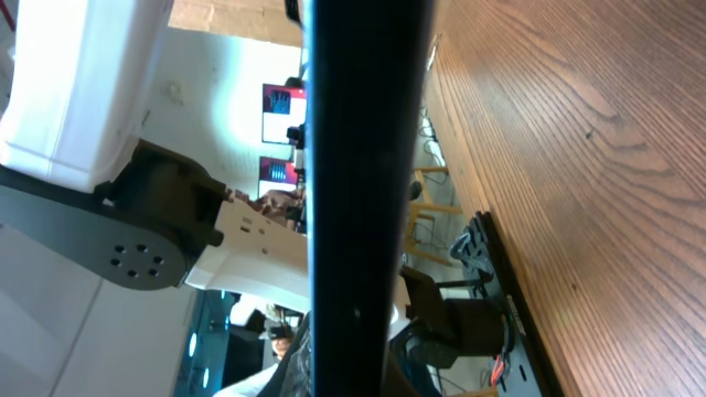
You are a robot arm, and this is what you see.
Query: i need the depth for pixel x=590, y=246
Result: Looks like 0.325 m.
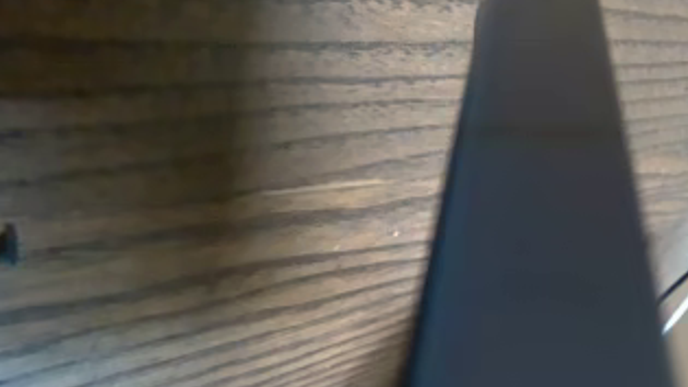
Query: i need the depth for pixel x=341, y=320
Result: Looks like 0.157 m.
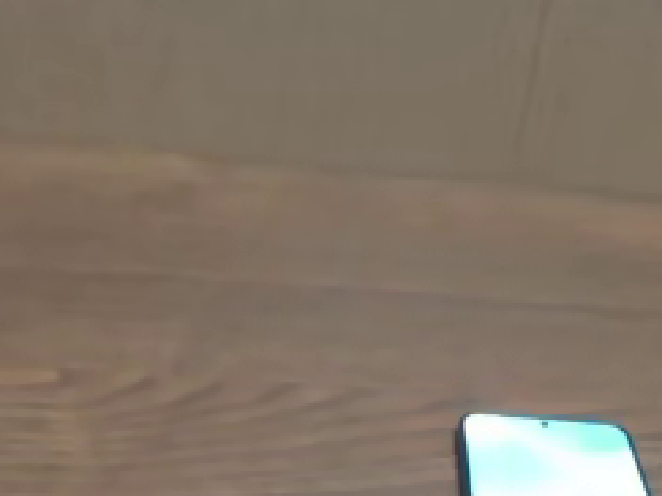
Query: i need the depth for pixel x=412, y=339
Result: Looks like 0.441 m.
